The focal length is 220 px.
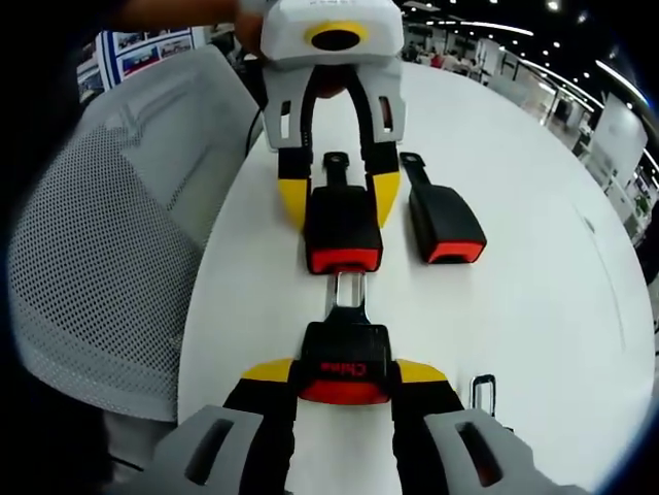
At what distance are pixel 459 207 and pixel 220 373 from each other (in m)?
0.230

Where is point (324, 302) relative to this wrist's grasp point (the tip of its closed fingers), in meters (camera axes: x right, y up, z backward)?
(-0.012, 0.029, -0.030)

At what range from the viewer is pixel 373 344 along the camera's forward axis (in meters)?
0.113

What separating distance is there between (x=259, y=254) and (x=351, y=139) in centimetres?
20.7

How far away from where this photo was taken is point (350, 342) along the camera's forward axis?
0.376ft

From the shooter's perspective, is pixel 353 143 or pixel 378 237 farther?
pixel 353 143

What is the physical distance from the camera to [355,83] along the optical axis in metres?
0.122

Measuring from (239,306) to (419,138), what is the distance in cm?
32.7

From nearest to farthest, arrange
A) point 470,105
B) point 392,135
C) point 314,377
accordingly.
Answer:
point 314,377 → point 392,135 → point 470,105

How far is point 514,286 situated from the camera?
0.157 m

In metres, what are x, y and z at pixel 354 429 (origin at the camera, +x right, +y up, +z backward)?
(0.012, -0.111, -0.108)

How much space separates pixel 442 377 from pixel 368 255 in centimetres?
9.2

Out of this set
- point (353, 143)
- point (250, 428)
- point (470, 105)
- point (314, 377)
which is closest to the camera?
point (250, 428)

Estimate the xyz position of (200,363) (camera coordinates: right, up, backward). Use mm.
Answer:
(-103, -81, -128)

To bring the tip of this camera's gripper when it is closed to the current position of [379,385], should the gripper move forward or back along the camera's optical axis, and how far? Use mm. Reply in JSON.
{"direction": "back", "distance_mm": 28}

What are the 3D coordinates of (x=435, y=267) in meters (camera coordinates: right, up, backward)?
(0.082, -0.009, -0.169)

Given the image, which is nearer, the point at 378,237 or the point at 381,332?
the point at 381,332

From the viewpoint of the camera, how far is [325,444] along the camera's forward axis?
0.336 feet

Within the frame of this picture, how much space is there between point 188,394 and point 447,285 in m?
0.223

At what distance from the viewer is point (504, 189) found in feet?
0.759

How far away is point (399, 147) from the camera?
26.5 cm

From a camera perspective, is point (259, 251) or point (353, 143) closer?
point (259, 251)

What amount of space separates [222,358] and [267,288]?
0.213 ft

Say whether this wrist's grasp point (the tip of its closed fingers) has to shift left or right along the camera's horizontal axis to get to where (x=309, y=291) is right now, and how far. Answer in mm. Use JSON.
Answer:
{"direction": "left", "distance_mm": 24}

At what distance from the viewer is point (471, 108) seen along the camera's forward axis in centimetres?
42.3

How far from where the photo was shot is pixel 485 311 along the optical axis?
147mm

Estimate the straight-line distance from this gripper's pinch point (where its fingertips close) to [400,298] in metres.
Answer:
0.062
